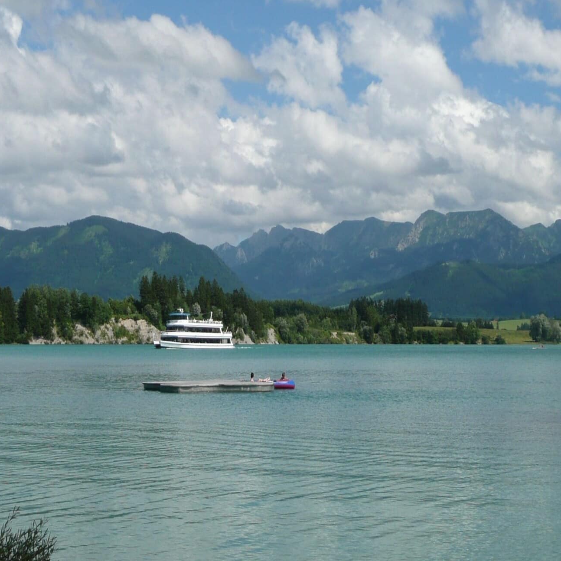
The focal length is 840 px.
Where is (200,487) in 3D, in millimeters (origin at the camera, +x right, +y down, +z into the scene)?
(-3393, 8848, 35226)

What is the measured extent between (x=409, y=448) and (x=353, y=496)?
55.4 feet

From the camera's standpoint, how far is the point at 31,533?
14.2m

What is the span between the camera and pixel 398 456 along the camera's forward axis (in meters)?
45.7

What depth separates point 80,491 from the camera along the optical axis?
3318 cm

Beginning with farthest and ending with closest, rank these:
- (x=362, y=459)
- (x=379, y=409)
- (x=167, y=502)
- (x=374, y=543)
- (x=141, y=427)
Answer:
(x=379, y=409) > (x=141, y=427) > (x=362, y=459) > (x=167, y=502) > (x=374, y=543)

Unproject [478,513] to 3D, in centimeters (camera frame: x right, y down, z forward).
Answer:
(722, 849, 3038)

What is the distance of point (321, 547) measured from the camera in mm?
24574

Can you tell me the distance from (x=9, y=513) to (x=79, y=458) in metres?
15.5

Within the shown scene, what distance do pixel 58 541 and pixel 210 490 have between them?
10972mm

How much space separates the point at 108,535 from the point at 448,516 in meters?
11.9

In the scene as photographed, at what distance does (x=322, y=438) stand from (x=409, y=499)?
20.8 meters

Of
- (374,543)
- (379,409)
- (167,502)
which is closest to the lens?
(374,543)

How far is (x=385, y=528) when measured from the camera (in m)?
27.3

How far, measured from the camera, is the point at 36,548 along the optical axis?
14.9 metres

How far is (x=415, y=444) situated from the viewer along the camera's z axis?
51054mm

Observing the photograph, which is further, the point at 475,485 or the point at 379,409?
the point at 379,409

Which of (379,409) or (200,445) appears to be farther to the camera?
(379,409)

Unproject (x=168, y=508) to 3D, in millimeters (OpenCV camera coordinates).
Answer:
(-4100, 8399, 30244)

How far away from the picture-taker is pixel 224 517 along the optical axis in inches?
1128

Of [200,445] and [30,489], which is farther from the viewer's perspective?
[200,445]

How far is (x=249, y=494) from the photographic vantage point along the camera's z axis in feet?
110

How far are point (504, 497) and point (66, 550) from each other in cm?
1861
